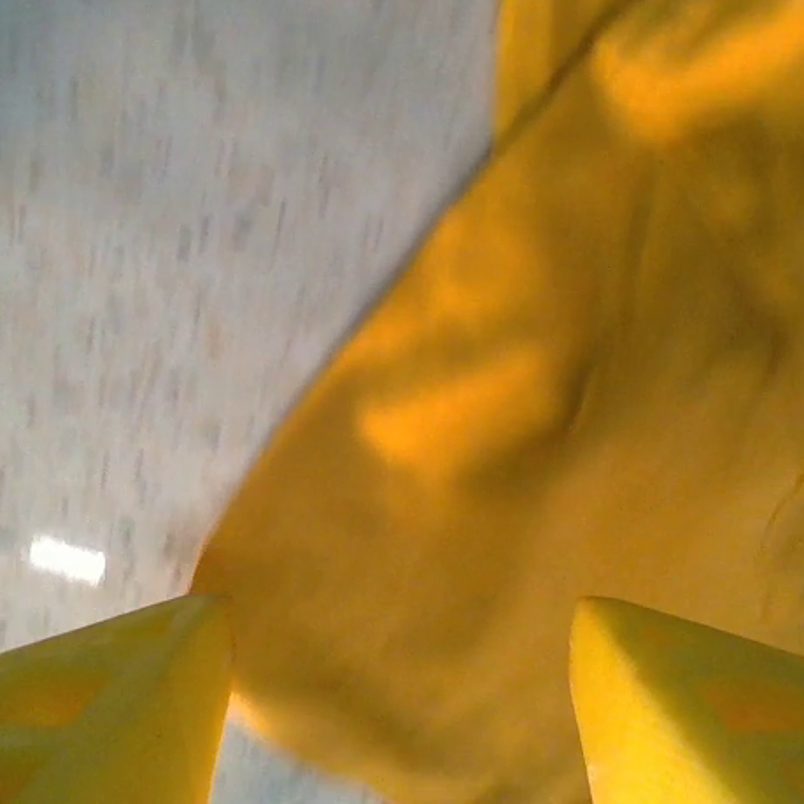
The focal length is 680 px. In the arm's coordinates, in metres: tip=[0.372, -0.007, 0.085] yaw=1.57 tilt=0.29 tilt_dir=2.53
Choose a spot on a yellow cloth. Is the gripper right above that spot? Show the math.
Yellow cloth: pixel (648, 379)
Spot straight below the gripper: (350, 456)
Error right in the image: about 0.072 m
Error up in the image: about 0.017 m
Image right, in the arm's axes = (cos(yaw), sin(yaw)) = (cos(1.57), sin(1.57)) = (0.001, 1.000)
Image up, in the arm's axes = (-sin(yaw), cos(yaw)) = (-1.000, 0.001)
Move = error right * image right + error up * image up = 0.072 * (0.001, 1.000) + 0.017 * (-1.000, 0.001) = (-0.017, 0.072) m
New position = tip + move = (0.372, -0.007) + (-0.017, 0.072) = (0.355, 0.065) m
Distance to move = sqrt((-0.017)^2 + 0.072^2) = 0.074 m
Lined up (within 0.02 m)? 0.074 >= 0.02, so no
